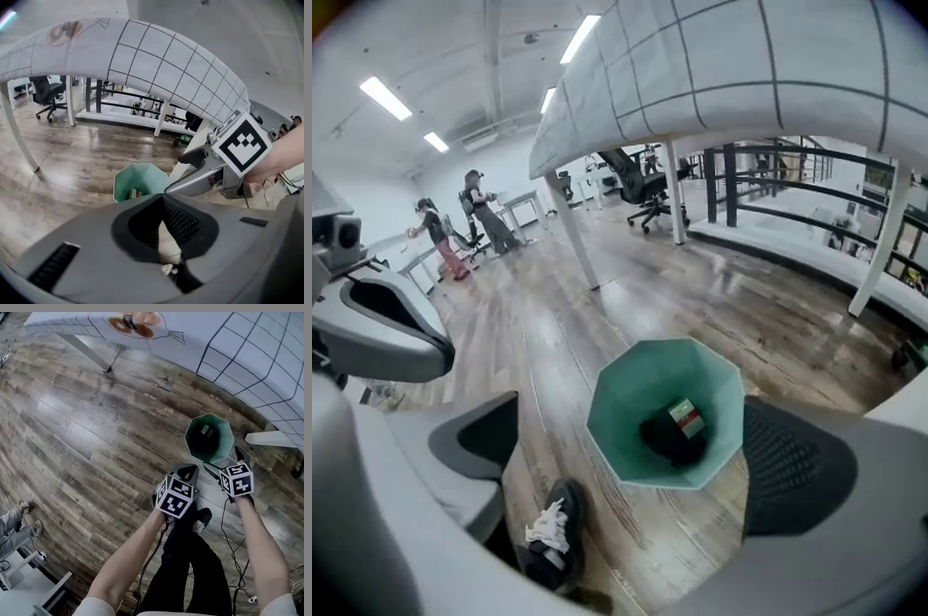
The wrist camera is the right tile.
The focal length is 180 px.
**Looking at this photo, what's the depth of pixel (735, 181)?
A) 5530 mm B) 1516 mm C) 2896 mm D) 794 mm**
D

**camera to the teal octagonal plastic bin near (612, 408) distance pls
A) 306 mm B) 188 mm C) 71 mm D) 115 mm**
A

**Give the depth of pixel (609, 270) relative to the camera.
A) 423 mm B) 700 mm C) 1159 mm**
C

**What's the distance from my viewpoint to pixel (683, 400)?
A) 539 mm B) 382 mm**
B

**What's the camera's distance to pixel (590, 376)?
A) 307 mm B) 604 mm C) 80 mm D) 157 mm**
B

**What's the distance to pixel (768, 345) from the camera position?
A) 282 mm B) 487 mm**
B

